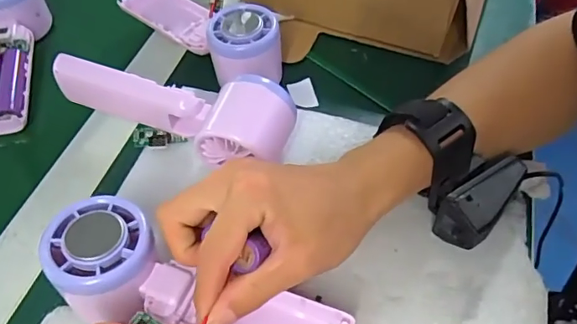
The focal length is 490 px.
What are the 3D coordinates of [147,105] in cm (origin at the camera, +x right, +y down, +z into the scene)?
(-9.6, -3.8, 33.3)

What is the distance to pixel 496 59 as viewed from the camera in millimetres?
351

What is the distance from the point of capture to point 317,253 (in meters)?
0.25

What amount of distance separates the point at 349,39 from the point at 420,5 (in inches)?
2.93

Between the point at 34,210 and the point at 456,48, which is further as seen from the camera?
the point at 456,48

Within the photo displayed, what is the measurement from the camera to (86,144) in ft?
1.20

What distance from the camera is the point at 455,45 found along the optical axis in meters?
0.45

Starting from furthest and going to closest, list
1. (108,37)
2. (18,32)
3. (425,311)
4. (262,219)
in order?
1. (108,37)
2. (18,32)
3. (425,311)
4. (262,219)

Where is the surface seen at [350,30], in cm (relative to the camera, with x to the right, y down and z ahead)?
(5.6, -11.8, 44.6)

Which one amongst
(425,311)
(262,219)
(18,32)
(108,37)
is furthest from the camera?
(108,37)

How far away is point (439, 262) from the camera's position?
0.31m

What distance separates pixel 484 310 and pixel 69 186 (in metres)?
0.29

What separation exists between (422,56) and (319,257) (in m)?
0.25

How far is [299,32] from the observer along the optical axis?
1.516 ft

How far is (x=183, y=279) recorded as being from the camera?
0.859 feet

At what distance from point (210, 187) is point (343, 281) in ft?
0.34

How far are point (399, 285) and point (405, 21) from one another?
0.756 feet

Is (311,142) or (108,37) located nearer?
(311,142)

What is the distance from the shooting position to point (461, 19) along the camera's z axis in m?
0.43

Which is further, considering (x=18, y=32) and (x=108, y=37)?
(x=108, y=37)

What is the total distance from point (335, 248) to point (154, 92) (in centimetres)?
16.2

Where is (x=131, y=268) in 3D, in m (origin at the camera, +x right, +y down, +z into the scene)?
(-0.081, 0.055, 0.250)

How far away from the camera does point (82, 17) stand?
625 millimetres
